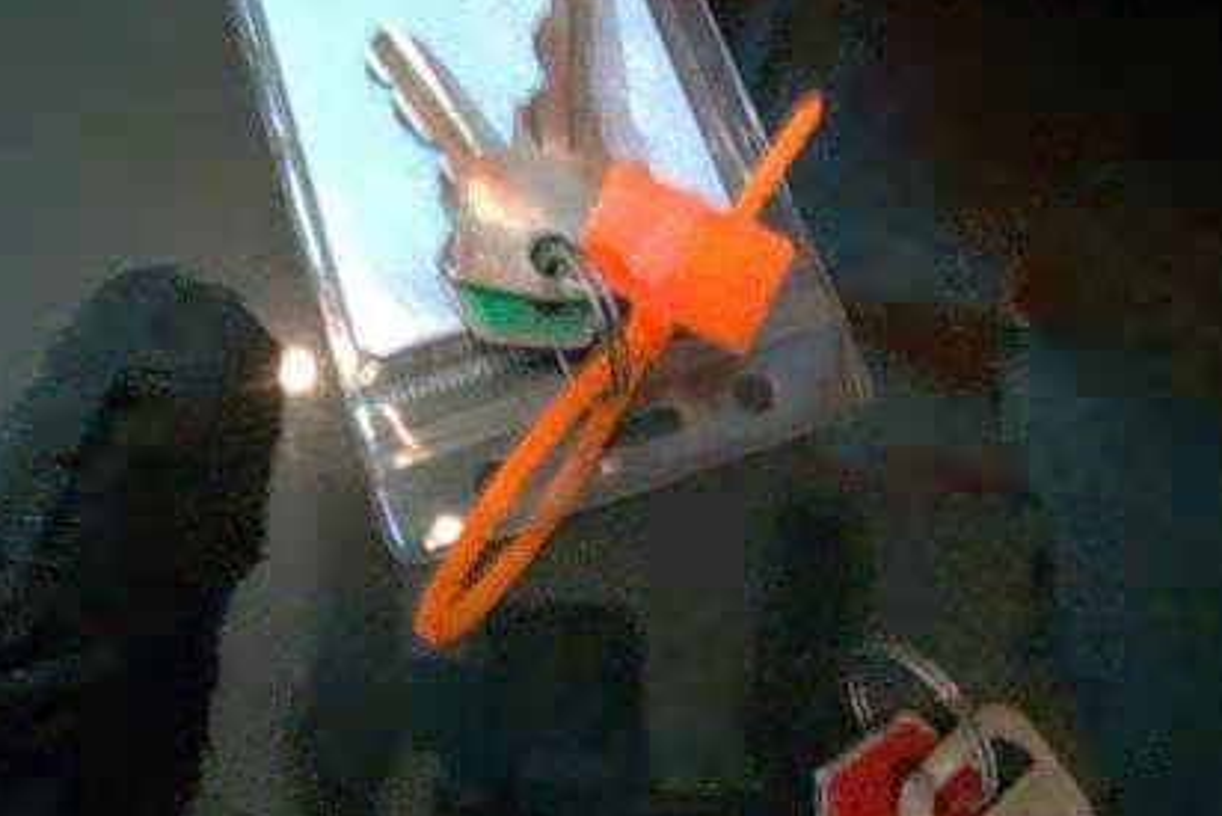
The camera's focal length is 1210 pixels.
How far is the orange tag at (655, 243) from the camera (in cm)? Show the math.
Actual size ≈ 2.4 cm
Edge pixels: (591, 211), (771, 301)
Apparent size = √((771 − 591)² + (301 − 211)²) = 201 px
Depth = focal length × actual size / apparent size = 1210 × 2.4 / 201 = 14.4 cm
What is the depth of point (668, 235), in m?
0.146
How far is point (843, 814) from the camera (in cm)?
14.0
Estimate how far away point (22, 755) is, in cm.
6.2
